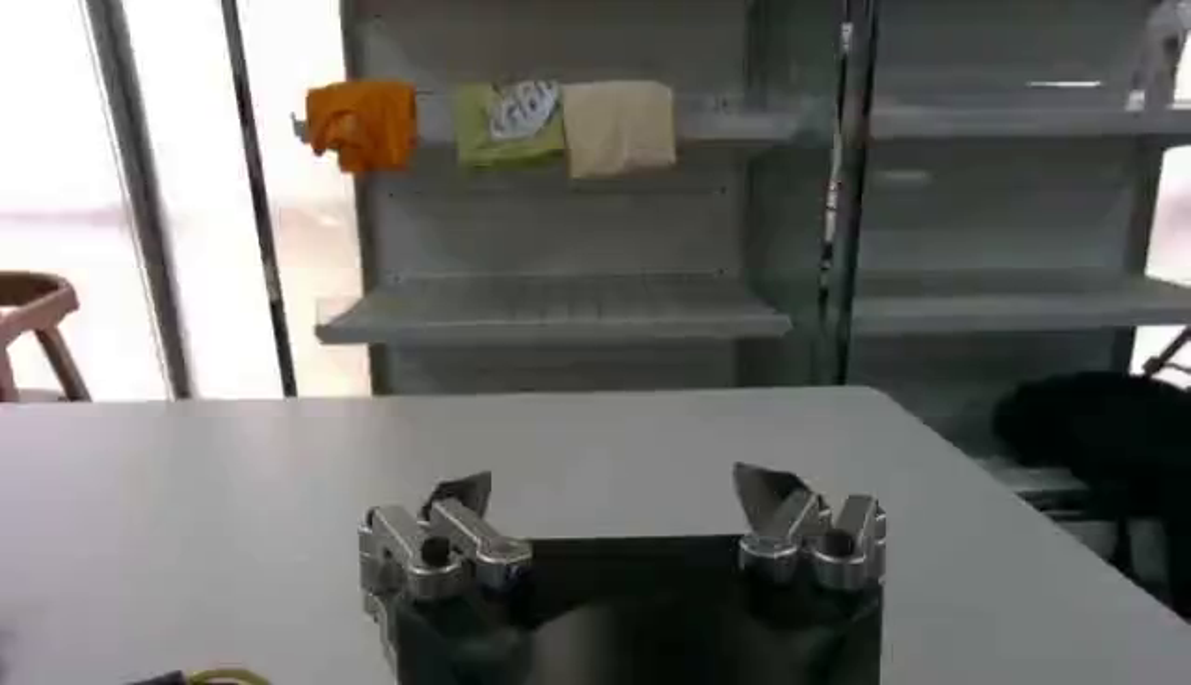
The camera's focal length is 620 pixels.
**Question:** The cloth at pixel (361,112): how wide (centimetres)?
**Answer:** 18.8 centimetres

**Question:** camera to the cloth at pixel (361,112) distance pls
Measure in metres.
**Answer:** 1.043 metres

